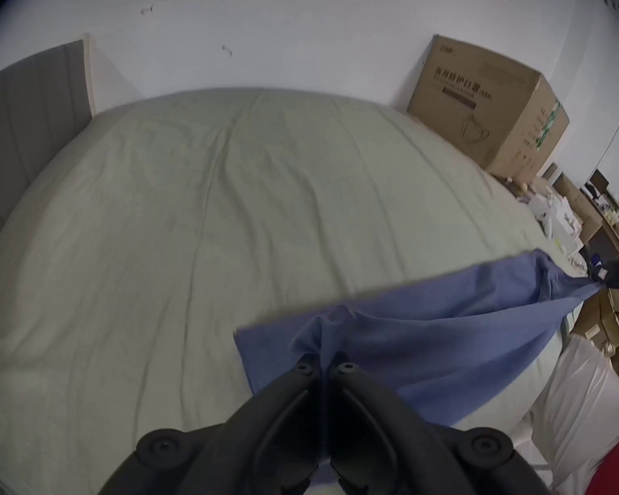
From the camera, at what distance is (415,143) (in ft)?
2.034

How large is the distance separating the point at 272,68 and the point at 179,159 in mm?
710

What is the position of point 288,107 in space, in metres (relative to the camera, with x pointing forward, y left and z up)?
(0.609, 0.069, 0.422)

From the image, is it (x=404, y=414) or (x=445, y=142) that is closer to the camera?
(x=404, y=414)

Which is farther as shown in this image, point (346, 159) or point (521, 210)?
point (521, 210)

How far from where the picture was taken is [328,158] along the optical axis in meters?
0.411

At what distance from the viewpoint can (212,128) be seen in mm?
440

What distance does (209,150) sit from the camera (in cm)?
36.9

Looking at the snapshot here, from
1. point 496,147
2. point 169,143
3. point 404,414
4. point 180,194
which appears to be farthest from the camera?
point 496,147

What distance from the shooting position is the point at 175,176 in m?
0.309

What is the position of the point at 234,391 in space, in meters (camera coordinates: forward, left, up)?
(0.152, 0.061, -0.113)

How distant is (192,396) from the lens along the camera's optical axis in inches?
5.59

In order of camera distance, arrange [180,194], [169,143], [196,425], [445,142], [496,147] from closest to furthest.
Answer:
[196,425]
[180,194]
[169,143]
[496,147]
[445,142]

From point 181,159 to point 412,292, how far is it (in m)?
0.406

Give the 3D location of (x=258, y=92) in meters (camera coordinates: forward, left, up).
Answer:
(0.713, 0.194, 0.572)

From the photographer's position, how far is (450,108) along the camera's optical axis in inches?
30.55

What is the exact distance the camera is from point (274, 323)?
19.1cm

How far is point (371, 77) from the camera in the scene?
2.847 ft

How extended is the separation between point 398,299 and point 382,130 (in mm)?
581

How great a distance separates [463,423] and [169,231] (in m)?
0.385

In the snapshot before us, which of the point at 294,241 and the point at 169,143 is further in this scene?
the point at 169,143

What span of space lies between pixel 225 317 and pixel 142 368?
0.092 m

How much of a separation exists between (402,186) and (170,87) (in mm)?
951
